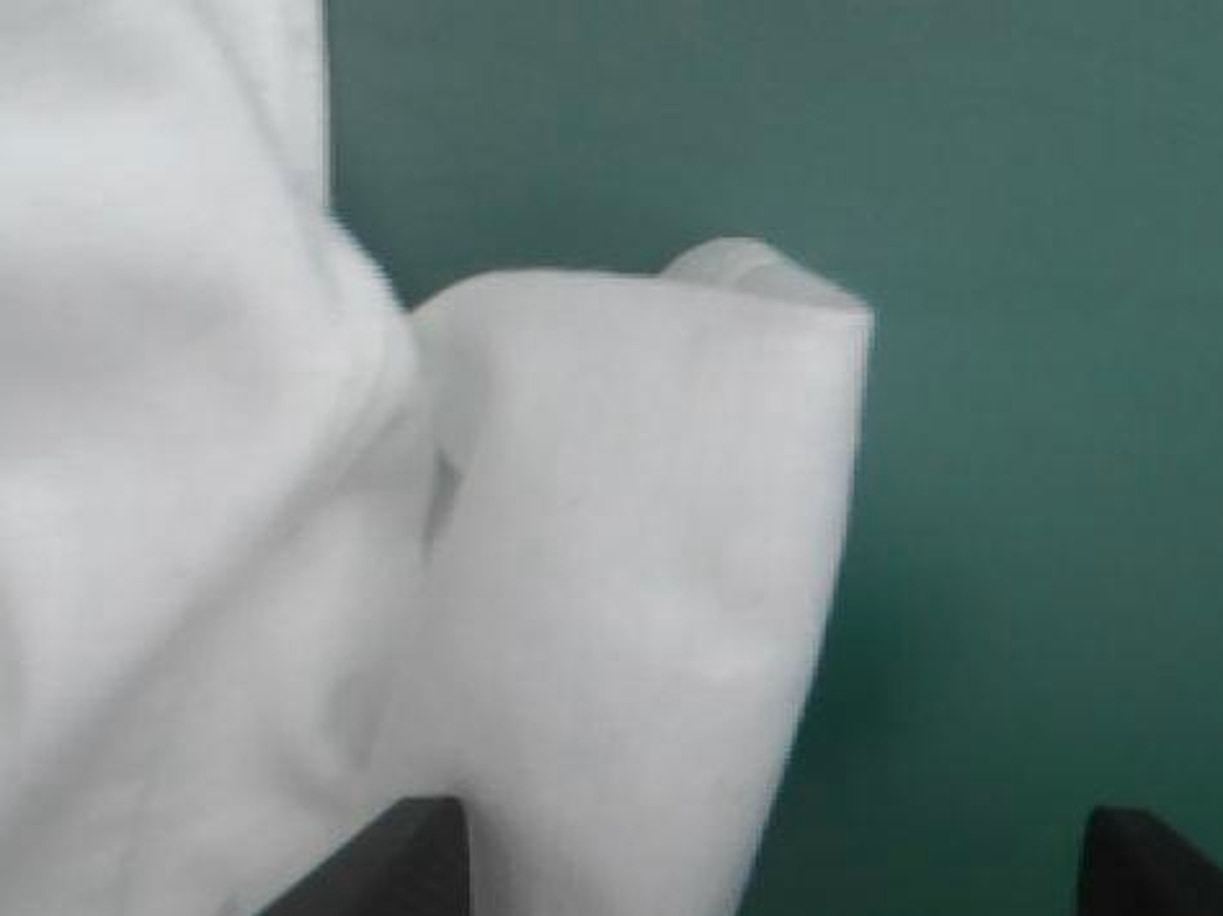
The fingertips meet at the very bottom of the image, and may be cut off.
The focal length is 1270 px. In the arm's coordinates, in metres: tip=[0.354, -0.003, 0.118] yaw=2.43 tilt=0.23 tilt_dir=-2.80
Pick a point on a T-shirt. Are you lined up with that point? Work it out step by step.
T-shirt: at (610, 646)
Where the gripper would land: (765, 862)
Offset right in the image ≈ -0.016 m
Offset up in the image ≈ 0.022 m
Image right, in the arm's axes = (cos(yaw), sin(yaw)) = (cos(2.43), sin(2.43)) = (-0.757, 0.653)
Image up, in the arm's axes = (-sin(yaw), cos(yaw)) = (-0.653, -0.757)
Move = offset right * image right + offset up * image up = -0.016 * (-0.757, 0.653) + 0.022 * (-0.653, -0.757) = (-0.002, -0.027) m
New position = tip + move = (0.354, -0.003) + (-0.002, -0.027) = (0.352, -0.030) m
Distance to move = sqrt((-0.002)^2 + (-0.027)^2) = 0.027 m
Lined up (within 0.02 m)? 0.027 >= 0.02, so no
